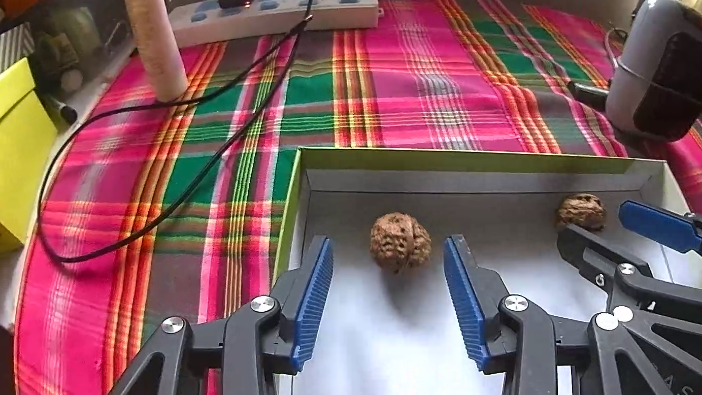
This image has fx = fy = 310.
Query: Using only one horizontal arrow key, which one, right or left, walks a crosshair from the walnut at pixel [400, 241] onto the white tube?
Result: Left.
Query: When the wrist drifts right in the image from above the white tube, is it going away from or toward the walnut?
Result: Toward.
